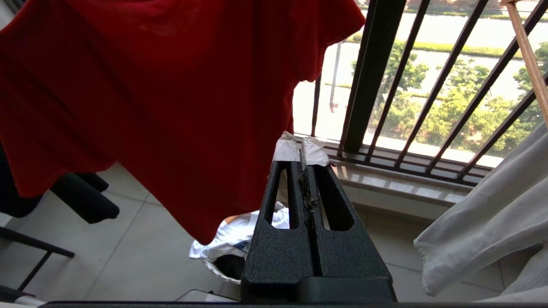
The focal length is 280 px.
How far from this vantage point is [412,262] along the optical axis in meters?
1.27
